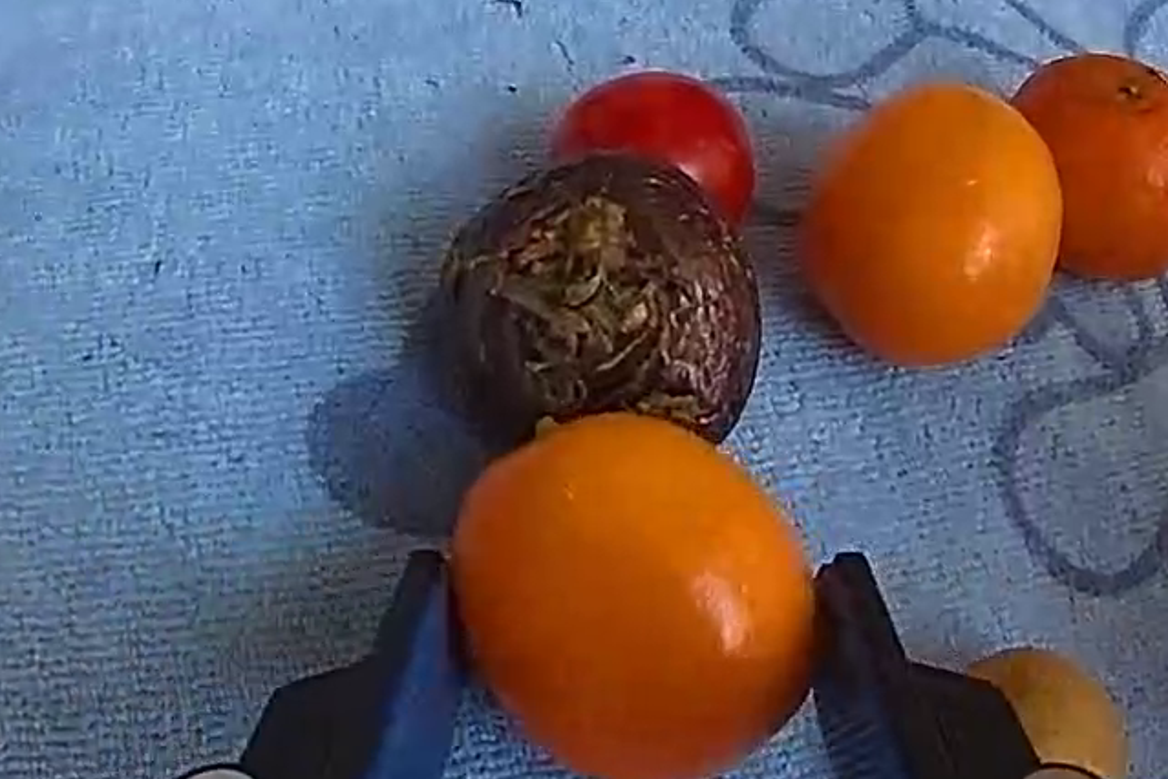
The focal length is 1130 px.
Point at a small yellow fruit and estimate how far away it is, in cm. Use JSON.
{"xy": [1062, 704], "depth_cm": 11.4}
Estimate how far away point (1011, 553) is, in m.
0.149
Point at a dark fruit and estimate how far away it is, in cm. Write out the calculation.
Pixel: (596, 284)
Opposite edges: (439, 297), (757, 297)
Apparent span = 757 − 439 = 318 px
Physical span ≈ 3.9 cm
Distance from the camera = focal length × physical span / apparent span = 1130 × 3.9 / 318 = 13.9 cm
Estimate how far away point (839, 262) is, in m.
0.150
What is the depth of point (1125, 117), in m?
0.163
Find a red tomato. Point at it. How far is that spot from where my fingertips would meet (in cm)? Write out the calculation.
Where the fingertips would meet: at (628, 600), depth ≈ 13.1 cm
Red tomato: at (677, 117), depth ≈ 15.3 cm
Ahead = object depth − fingertip depth = 15.3 − 13.1 = 2.2 cm
Right of the fingertips ≈ 0.7 cm
Down from the fingertips ≈ -6.1 cm
Straight-line distance = √(ahead² + right² + down²) = √(2.2² + 0.7² + (-6.1)²) = 6.5 cm
